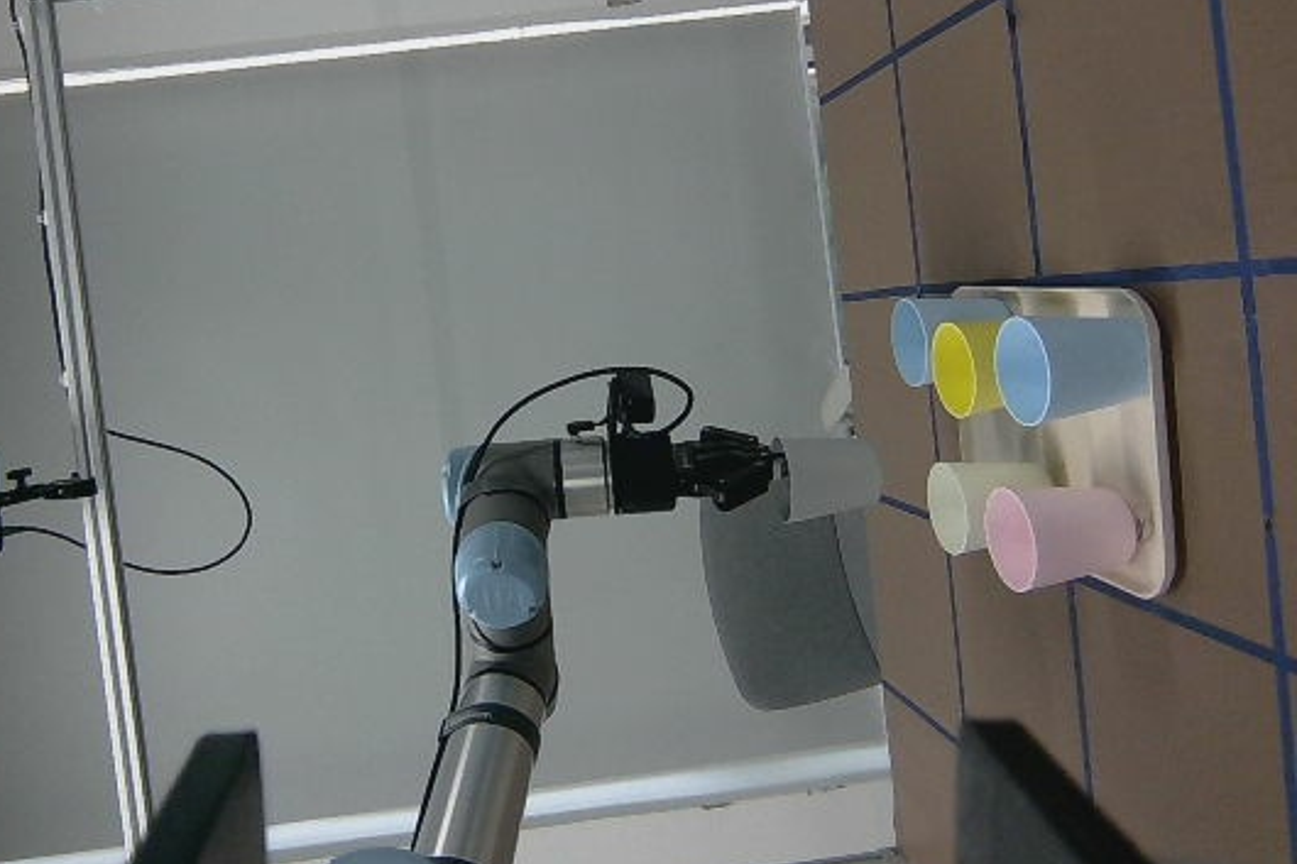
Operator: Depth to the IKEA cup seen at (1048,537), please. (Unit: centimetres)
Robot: About 80.4 centimetres
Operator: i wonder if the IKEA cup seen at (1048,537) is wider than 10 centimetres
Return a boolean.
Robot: False
